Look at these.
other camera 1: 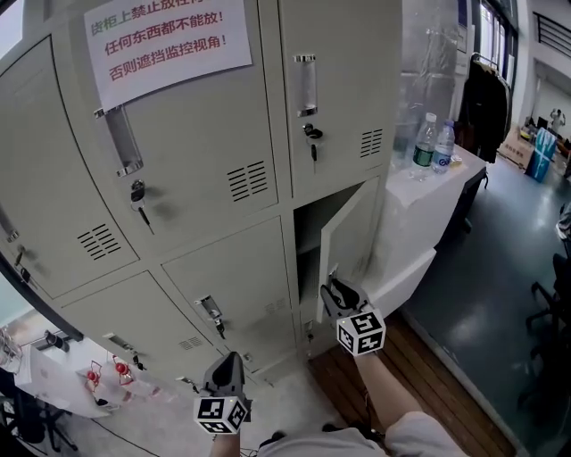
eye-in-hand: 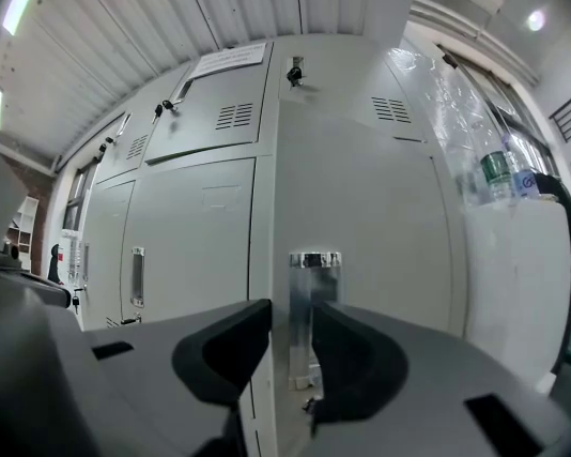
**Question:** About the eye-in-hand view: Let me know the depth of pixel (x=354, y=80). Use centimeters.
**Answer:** 23.9

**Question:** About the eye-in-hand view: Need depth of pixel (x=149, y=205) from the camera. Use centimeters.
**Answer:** 25.3

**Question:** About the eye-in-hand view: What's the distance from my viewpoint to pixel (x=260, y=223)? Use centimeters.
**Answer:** 21.4

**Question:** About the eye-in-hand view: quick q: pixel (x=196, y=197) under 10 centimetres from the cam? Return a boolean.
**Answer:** False

